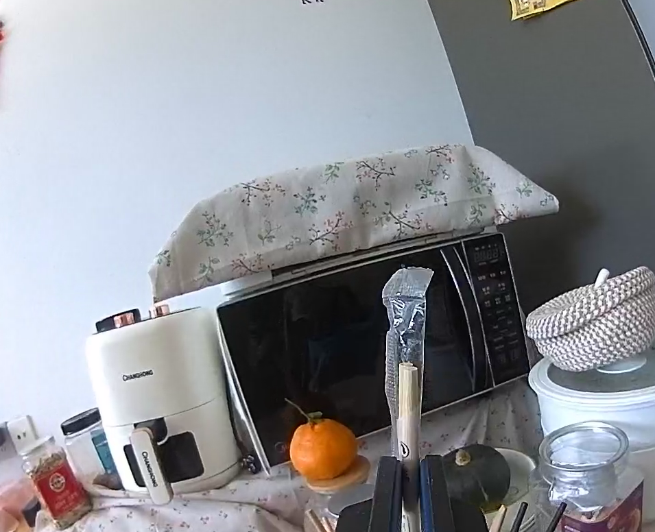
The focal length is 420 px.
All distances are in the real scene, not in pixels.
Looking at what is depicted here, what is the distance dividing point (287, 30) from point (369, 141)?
0.376 m

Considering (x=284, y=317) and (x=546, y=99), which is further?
(x=546, y=99)

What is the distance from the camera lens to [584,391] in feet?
1.220

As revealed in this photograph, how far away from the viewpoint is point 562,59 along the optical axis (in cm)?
60.7

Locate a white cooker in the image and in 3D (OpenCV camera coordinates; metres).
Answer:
(623,420), at (0.286, 0.141, 0.317)

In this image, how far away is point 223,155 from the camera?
91.1 centimetres

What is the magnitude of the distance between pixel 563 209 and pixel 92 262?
0.984m

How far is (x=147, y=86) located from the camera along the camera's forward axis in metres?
0.900

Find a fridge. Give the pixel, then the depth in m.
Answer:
(650, 152), 0.477 m

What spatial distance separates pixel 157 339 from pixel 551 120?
0.767 m

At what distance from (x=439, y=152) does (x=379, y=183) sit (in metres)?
0.110

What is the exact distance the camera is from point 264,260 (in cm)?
53.8

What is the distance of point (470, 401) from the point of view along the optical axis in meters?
0.645

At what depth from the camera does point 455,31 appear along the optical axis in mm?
907

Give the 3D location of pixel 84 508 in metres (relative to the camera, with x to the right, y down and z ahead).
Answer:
(-0.464, 0.385, 0.575)

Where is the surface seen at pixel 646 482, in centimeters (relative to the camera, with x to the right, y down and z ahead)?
(32.8, 21.3, 30.2)

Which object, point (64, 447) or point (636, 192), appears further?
point (64, 447)

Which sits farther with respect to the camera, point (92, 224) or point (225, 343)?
point (92, 224)

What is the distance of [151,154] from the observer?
893 millimetres
